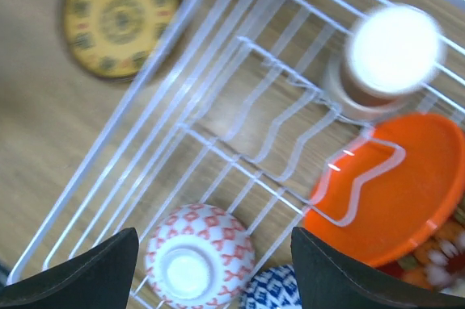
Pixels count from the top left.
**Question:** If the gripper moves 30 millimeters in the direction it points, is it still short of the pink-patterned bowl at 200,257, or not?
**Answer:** Yes.

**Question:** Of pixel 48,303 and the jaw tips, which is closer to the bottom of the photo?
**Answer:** Pixel 48,303.

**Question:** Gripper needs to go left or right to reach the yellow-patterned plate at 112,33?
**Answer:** Left.

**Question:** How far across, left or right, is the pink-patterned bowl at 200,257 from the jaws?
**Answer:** Left: 1.7 centimeters.

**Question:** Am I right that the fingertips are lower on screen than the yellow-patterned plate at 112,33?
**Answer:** Yes.

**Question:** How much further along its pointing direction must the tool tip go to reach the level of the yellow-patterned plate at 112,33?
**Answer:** 30.2 centimeters.

